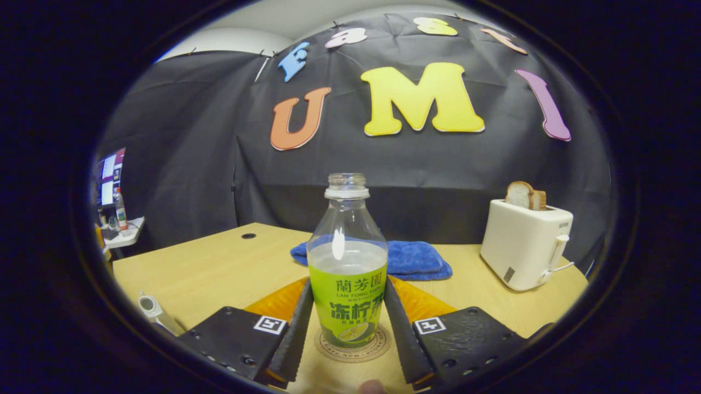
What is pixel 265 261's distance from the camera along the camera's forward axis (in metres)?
0.39

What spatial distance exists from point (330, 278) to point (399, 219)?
0.39m

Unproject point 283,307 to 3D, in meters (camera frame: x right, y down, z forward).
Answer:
(-0.042, 0.075, 0.084)

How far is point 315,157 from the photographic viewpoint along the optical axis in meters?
0.57

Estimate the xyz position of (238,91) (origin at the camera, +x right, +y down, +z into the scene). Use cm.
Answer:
(-75.7, -83.4, 74.3)

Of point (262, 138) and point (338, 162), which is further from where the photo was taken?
point (262, 138)

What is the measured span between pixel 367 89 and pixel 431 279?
0.64m

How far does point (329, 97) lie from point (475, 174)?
571 millimetres

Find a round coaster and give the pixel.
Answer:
(328, 351)

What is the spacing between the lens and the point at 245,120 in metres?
0.80

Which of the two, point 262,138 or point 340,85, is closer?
point 340,85

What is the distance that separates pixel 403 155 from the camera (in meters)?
0.44

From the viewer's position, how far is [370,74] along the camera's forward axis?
45.4cm

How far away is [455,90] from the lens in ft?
1.10

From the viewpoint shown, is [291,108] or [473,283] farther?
[291,108]

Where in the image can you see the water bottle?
[348, 256]

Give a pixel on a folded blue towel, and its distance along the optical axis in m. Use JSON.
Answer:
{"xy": [415, 256], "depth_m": 0.353}

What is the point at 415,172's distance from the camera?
426 millimetres

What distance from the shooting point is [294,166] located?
24.14 inches

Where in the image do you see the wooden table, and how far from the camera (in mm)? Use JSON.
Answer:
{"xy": [218, 262], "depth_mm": 343}

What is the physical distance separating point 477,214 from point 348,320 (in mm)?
432

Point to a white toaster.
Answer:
(525, 246)
